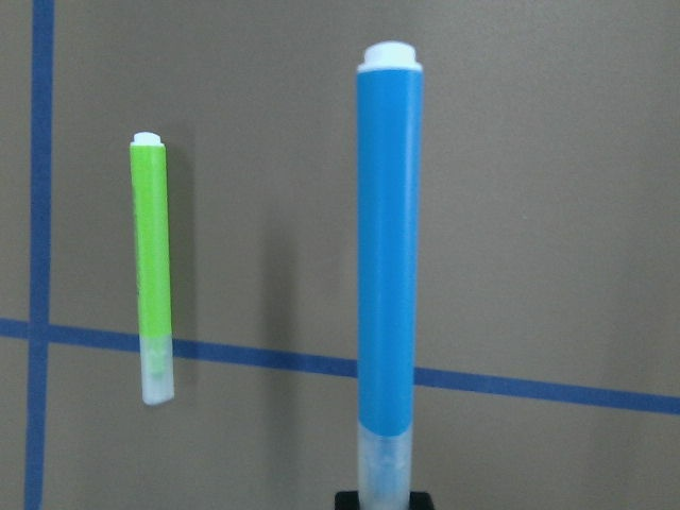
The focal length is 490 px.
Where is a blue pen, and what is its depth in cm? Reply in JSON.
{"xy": [390, 73], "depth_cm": 10.5}
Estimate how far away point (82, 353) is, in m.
0.252
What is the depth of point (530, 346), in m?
0.251
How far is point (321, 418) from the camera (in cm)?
25.7
